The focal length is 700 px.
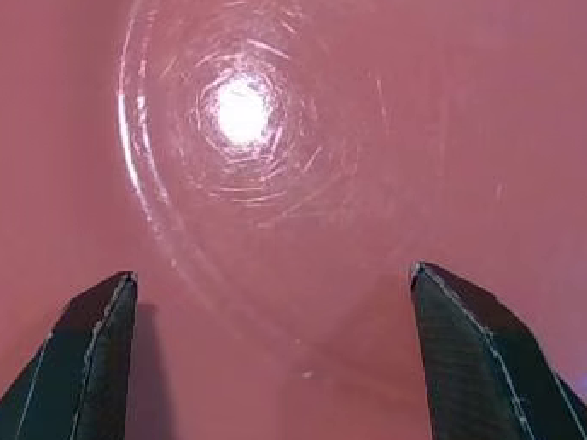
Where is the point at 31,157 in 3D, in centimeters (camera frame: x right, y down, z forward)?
(-4.6, -1.1, 11.7)

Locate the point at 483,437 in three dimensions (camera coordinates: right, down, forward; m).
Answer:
(0.022, 0.025, 0.085)

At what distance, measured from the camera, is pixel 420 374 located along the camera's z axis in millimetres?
112

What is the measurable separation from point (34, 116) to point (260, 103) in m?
0.041

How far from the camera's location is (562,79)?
12.6 cm

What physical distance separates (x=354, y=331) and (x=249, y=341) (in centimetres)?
1.7

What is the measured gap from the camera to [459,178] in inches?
4.76

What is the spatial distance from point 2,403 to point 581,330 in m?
0.085

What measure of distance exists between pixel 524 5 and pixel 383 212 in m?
0.047

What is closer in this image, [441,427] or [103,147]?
[441,427]

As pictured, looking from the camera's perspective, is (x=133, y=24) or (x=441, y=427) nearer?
(x=441, y=427)

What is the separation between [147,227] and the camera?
0.120 meters

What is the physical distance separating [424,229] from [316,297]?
0.021 meters

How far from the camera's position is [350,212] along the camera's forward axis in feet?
0.394

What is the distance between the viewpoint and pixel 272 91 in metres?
0.128

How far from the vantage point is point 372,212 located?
0.393 ft

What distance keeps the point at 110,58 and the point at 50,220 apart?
35mm

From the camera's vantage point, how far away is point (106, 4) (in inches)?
5.19

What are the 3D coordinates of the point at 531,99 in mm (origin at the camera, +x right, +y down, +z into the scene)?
(41, -21, 125)

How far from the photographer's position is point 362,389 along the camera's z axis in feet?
0.363
